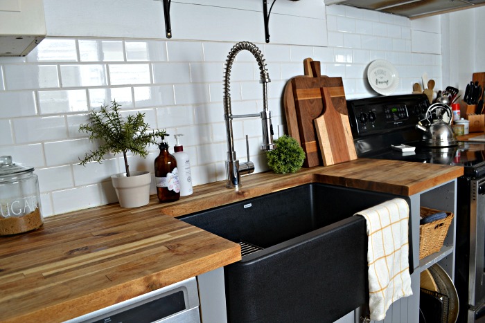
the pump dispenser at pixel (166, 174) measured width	0.08 meters
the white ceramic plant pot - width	0.12 meters
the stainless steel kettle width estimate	0.20 meters
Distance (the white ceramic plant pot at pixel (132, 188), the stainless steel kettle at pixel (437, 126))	1.55 meters
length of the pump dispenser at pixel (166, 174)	0.23 meters
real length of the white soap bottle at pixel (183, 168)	0.22 meters
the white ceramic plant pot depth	2.03 meters
